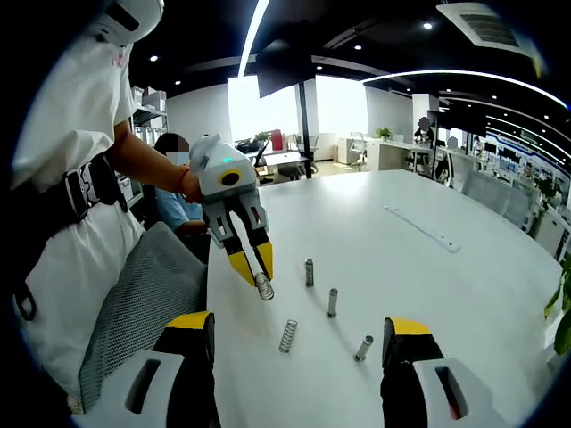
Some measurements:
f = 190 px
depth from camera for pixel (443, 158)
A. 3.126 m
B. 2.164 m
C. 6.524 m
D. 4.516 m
A. 3.126 m
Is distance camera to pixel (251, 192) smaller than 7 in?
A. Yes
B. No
B. No
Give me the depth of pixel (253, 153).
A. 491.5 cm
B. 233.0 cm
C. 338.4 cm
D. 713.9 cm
B. 233.0 cm
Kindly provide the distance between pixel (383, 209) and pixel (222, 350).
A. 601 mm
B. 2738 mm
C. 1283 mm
A. 601 mm
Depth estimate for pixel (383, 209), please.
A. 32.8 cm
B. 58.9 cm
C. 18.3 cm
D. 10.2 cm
B. 58.9 cm
